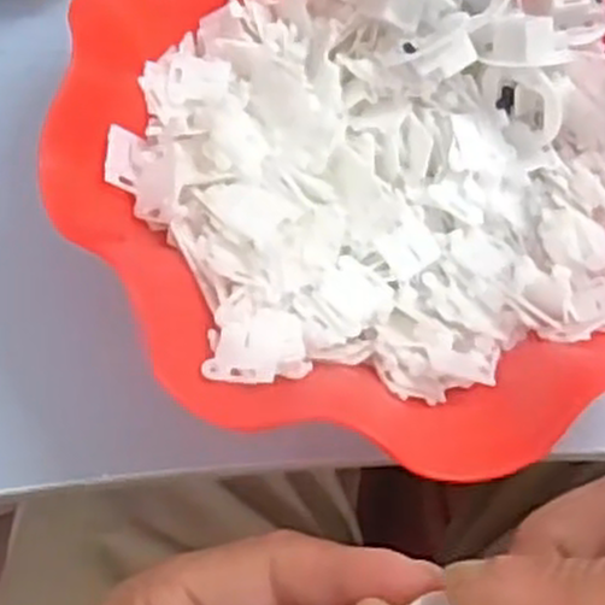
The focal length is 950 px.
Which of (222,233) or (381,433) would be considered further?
(222,233)

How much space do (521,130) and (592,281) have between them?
58 millimetres

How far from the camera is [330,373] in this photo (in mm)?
293

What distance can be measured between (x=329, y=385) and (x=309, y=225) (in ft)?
0.174

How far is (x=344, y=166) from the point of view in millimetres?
321

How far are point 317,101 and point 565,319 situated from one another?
0.351 ft

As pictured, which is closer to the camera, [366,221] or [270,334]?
[270,334]

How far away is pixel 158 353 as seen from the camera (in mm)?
273

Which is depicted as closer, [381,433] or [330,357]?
[381,433]

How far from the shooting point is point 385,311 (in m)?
0.303

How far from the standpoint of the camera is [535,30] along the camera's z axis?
0.996 feet

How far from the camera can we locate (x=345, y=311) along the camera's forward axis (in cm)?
30.2

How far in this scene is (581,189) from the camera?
317 millimetres

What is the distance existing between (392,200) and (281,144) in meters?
0.043

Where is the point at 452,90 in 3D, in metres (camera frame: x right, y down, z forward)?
(0.053, -0.075, 0.327)

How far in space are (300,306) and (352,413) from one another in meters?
0.045

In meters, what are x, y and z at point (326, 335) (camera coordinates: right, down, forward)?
(0.008, 0.010, 0.299)

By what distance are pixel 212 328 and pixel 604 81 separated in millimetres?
154

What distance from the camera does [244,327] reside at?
11.26 inches

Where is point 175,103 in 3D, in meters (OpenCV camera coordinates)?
(-0.043, -0.068, 0.317)

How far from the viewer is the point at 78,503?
0.438 meters
